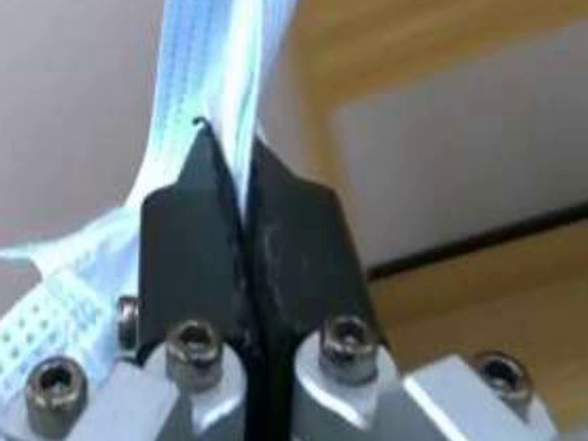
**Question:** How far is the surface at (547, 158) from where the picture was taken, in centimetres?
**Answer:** 96.2 centimetres

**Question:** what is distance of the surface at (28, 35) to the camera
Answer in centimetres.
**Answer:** 91.5 centimetres

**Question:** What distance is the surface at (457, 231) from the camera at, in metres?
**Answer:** 0.996 metres

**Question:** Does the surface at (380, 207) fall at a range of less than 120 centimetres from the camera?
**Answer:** yes

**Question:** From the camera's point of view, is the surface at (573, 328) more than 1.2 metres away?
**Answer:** no

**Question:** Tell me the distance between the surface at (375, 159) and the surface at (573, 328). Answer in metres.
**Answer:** 0.316 metres

